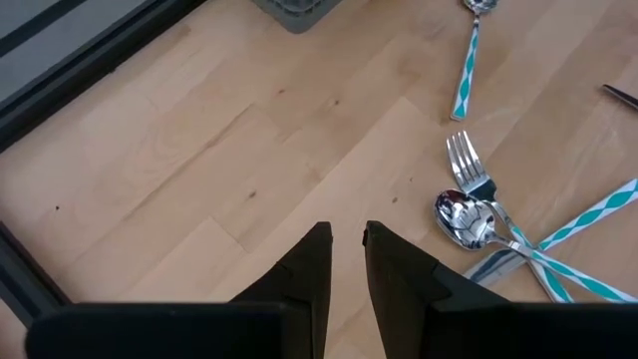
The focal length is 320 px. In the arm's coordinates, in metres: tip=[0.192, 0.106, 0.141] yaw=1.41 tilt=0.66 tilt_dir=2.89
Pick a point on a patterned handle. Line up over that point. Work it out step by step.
Patterned handle: at (590, 283)
Spot straight below the gripper: (322, 266)
Gap right in the image ≈ 0.199 m
Gap up in the image ≈ -0.013 m
Image right, in the arm's axes = (cos(yaw), sin(yaw)) = (cos(1.41), sin(1.41)) = (0.160, 0.987)
Image up, in the arm's axes = (-sin(yaw), cos(yaw)) = (-0.987, 0.160)
Move = gap right · image right + gap up · image up = 0.199 · (0.160, 0.987) + (-0.013) · (-0.987, 0.160) = (0.045, 0.194) m
Goal = tip + move = (0.192, 0.106) + (0.045, 0.194) = (0.237, 0.300) m
Length of the move = √(0.045² + 0.194²) = 0.199 m
Lined up already (within 0.02 m)? 0.199 ≥ 0.02, so no
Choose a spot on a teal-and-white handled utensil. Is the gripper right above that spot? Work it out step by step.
Teal-and-white handled utensil: at (503, 260)
Spot straight below the gripper: (322, 266)
Gap right in the image ≈ 0.145 m
Gap up in the image ≈ 0.004 m
Image right, in the arm's axes = (cos(yaw), sin(yaw)) = (cos(1.41), sin(1.41)) = (0.160, 0.987)
Image up, in the arm's axes = (-sin(yaw), cos(yaw)) = (-0.987, 0.160)
Move = gap right · image right + gap up · image up = 0.145 · (0.160, 0.987) + 0.004 · (-0.987, 0.160) = (0.019, 0.144) m
Goal = tip + move = (0.192, 0.106) + (0.019, 0.144) = (0.211, 0.250) m
Length of the move = √(0.019² + 0.144²) = 0.145 m
Lined up (within 0.02 m)? 0.145 ≥ 0.02, so no
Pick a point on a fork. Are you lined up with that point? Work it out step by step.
Fork: at (475, 182)
Spot straight below the gripper: (322, 266)
Gap right in the image ≈ 0.129 m
Gap up in the image ≈ 0.068 m
Image right, in the arm's axes = (cos(yaw), sin(yaw)) = (cos(1.41), sin(1.41)) = (0.160, 0.987)
Image up, in the arm's axes = (-sin(yaw), cos(yaw)) = (-0.987, 0.160)
Move = gap right · image right + gap up · image up = 0.129 · (0.160, 0.987) + 0.068 · (-0.987, 0.160) = (-0.046, 0.138) m
Goal = tip + move = (0.192, 0.106) + (-0.046, 0.138) = (0.146, 0.244) m
Length of the move = √((-0.046)² + 0.138²) = 0.145 m
Lined up (within 0.02 m)? 0.145 ≥ 0.02, so no
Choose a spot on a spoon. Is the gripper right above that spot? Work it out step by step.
Spoon: at (464, 214)
Spot straight below the gripper: (322, 266)
Gap right in the image ≈ 0.108 m
Gap up in the image ≈ 0.038 m
Image right, in the arm's axes = (cos(yaw), sin(yaw)) = (cos(1.41), sin(1.41)) = (0.160, 0.987)
Image up, in the arm's axes = (-sin(yaw), cos(yaw)) = (-0.987, 0.160)
Move = gap right · image right + gap up · image up = 0.108 · (0.160, 0.987) + 0.038 · (-0.987, 0.160) = (-0.020, 0.113) m
Goal = tip + move = (0.192, 0.106) + (-0.020, 0.113) = (0.172, 0.219) m
Length of the move = √((-0.020)² + 0.113²) = 0.115 m
Lined up (within 0.02 m)? 0.115 ≥ 0.02, so no
